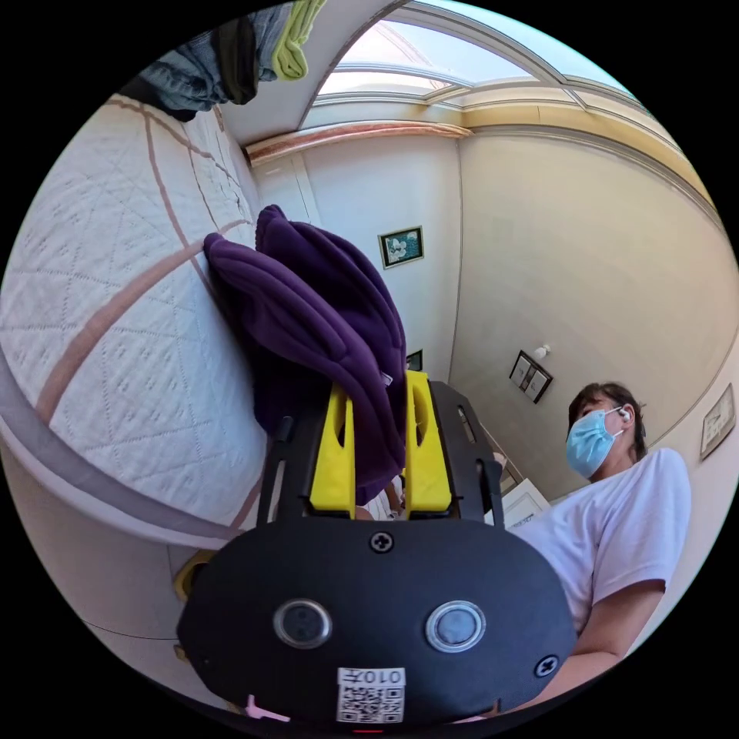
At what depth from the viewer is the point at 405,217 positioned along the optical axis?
196.9 centimetres

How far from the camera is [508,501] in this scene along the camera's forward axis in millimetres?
1763

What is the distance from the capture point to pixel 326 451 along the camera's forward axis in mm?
77

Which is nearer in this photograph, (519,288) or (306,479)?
(306,479)

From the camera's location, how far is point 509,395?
9.362ft

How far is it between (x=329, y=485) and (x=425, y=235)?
280.2 cm

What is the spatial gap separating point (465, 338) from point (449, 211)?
1971 millimetres

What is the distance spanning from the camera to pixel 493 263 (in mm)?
2120

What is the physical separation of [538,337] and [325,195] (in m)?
2.666

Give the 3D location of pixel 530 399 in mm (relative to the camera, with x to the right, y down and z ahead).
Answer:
(2133, 302, 2449)

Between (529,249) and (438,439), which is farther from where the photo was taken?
(529,249)

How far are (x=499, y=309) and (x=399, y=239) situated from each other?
4.956 feet

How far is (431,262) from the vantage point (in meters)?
2.473

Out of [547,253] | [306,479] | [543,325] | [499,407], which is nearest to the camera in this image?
[306,479]

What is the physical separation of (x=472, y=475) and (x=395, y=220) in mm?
2566

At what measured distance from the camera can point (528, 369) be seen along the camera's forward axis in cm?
229.8

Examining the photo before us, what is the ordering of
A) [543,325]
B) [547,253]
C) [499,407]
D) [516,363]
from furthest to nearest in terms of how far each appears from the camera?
[499,407], [516,363], [543,325], [547,253]

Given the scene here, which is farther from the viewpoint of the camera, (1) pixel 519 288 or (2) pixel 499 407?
(2) pixel 499 407

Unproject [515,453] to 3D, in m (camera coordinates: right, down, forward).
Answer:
(2.473, 1.308, 3.133)

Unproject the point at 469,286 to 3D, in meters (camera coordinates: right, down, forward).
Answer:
(1.364, -1.273, 2.701)

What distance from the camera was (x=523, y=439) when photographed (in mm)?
2841

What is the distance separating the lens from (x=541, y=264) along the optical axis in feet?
5.103

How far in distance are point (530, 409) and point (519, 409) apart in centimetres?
22.6
